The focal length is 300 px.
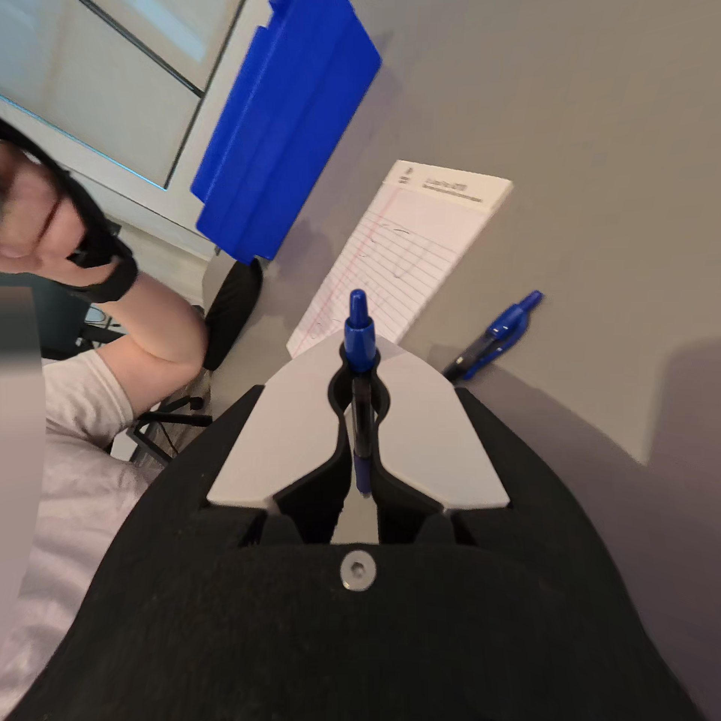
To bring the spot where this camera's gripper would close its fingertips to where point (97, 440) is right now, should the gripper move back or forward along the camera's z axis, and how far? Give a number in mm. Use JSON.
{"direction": "forward", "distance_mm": 263}

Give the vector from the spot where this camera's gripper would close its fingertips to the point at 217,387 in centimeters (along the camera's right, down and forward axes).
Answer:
(-20.8, 5.0, 29.9)

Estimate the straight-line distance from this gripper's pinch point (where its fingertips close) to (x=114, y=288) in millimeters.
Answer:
282

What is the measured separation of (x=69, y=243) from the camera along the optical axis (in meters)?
0.198

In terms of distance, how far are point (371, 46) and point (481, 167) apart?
26.1 cm

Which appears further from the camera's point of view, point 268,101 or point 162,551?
point 268,101

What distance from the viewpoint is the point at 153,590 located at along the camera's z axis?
0.160 feet

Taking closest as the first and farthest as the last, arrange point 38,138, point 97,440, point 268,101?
point 268,101, point 97,440, point 38,138

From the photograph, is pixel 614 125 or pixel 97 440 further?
pixel 97 440

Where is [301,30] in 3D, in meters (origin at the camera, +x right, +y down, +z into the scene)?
(-0.057, -0.319, 0.293)

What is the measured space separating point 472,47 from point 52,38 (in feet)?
9.631

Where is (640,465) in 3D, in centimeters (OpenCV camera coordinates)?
(10.1, 3.8, 11.0)

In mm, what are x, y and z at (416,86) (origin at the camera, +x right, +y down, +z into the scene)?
(52, -254, 281)

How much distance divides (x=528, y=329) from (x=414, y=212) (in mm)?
137

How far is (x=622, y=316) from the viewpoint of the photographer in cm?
12.5

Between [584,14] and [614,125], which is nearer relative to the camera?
[614,125]

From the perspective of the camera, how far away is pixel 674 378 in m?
0.109

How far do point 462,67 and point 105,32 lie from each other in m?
2.869

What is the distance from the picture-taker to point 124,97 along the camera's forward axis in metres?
2.014

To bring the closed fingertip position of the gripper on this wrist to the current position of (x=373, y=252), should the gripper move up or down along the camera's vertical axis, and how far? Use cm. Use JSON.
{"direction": "up", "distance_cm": 8.2}

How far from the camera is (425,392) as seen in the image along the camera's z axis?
0.302ft

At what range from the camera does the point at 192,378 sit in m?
0.471

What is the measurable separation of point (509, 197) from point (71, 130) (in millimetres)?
3080

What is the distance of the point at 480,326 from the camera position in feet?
0.557

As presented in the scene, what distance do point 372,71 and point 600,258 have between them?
1.199 feet

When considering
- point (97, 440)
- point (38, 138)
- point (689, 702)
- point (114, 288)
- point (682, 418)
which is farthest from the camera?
point (38, 138)

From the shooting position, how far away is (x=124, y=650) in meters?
0.040
